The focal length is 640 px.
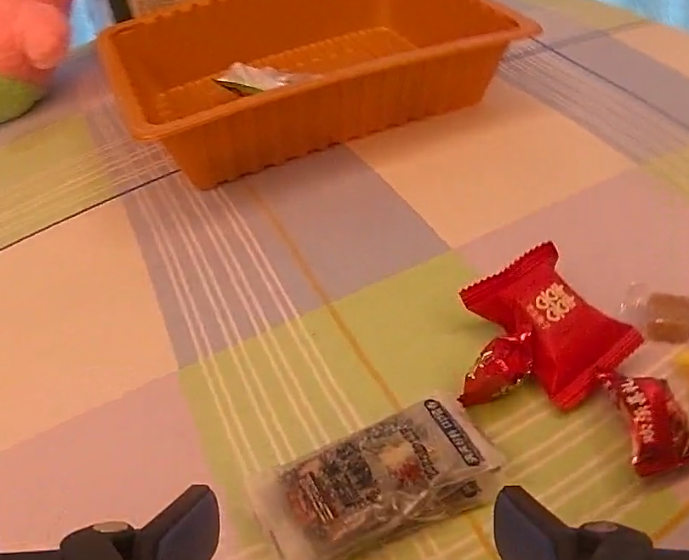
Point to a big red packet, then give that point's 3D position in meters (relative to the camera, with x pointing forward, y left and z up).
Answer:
[555, 329], at (0.247, -0.085, -0.019)

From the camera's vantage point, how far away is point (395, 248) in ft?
1.093

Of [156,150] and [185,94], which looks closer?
[156,150]

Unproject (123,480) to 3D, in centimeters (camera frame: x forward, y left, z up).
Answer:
(24.3, 9.3, -8.2)

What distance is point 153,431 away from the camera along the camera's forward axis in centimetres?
26.1

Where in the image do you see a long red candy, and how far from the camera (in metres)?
(656, 425), 0.212 metres

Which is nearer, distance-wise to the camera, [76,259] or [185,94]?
[76,259]

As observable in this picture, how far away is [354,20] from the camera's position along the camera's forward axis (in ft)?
1.775

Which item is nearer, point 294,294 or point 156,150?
point 294,294

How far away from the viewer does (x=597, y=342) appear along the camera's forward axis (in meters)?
0.244

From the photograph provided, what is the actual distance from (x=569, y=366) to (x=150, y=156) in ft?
1.096

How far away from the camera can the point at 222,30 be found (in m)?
0.502

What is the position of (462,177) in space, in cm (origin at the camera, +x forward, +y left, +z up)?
(37.6, -7.0, 6.3)

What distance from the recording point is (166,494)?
237 mm

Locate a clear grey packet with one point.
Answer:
[375,481]

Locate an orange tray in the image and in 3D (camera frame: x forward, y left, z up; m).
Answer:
(172,87), at (0.507, 0.145, 0.165)

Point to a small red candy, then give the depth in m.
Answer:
(494, 370), 0.240 m

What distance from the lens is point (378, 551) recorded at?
0.684 feet

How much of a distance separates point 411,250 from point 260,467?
0.143 metres

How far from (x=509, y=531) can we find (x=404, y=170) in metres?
0.295

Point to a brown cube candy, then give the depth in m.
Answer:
[665, 315], 0.260 m

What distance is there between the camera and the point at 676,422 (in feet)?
0.701

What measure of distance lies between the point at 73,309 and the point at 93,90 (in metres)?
0.325
